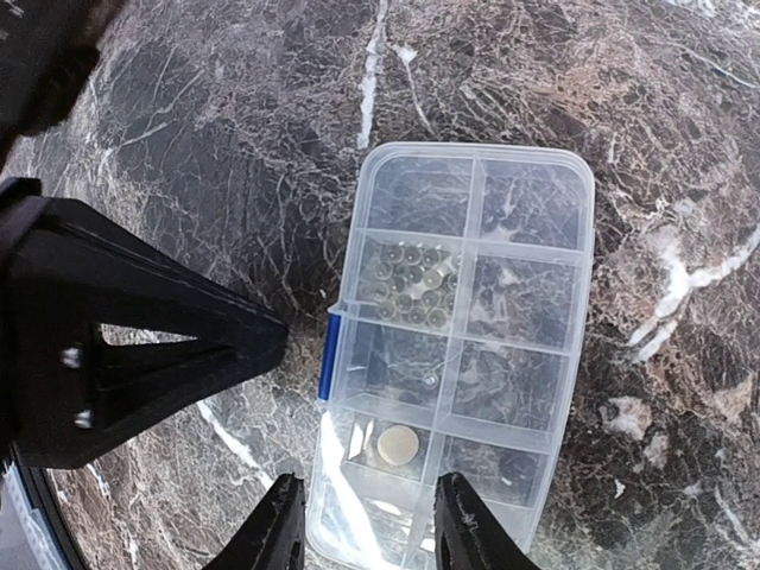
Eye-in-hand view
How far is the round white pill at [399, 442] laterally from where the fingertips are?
Right: 0.9 cm
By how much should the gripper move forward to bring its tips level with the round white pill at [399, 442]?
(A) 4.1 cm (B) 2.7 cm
B
